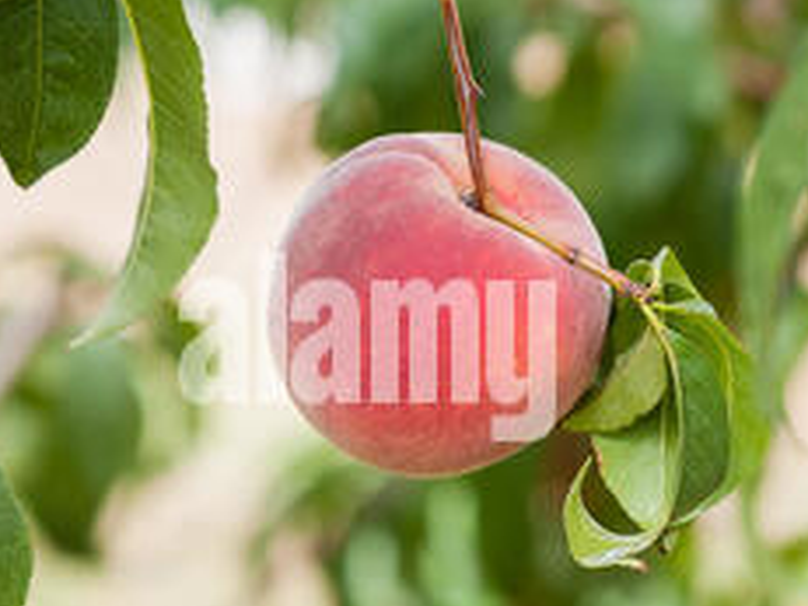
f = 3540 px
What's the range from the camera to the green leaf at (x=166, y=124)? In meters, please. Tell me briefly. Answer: I'd estimate 0.745 m.
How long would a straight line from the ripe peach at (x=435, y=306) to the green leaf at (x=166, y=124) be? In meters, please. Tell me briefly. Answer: I'd say 0.068 m.
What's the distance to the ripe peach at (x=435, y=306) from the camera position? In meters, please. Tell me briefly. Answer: The depth is 0.742 m.
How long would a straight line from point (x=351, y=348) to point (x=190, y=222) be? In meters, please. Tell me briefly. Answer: Around 0.043 m, point to point.
